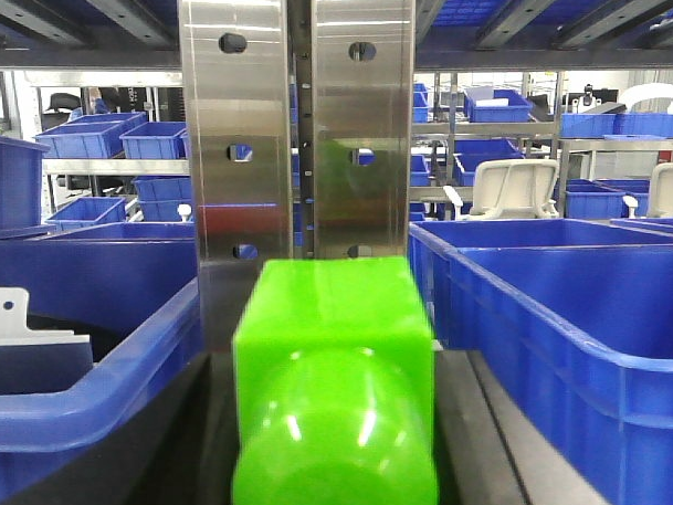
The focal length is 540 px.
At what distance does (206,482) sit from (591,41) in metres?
1.022

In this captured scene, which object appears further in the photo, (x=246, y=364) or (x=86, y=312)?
(x=86, y=312)

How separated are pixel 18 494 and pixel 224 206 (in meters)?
0.194

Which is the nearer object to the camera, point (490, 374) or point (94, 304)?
point (490, 374)

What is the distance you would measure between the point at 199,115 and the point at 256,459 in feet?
0.616

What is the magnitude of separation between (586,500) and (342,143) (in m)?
0.204

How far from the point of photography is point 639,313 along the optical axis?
24.87 inches

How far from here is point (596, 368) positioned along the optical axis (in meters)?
0.266

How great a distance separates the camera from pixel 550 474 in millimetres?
74

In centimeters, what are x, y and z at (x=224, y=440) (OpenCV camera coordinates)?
(-1.9, 3.2, 9.5)

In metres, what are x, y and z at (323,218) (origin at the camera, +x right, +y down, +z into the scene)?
(-0.006, -0.017, 0.267)

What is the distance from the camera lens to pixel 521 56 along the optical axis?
0.950 meters

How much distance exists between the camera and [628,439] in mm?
252

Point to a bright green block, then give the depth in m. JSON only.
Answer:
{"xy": [333, 345], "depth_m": 0.088}

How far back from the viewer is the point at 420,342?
8.7cm

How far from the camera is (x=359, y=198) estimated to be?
264 mm

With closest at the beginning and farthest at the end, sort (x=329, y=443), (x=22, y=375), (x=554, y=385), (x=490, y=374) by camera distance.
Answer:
(x=329, y=443) < (x=490, y=374) < (x=22, y=375) < (x=554, y=385)

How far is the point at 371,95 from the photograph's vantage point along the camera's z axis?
247 mm
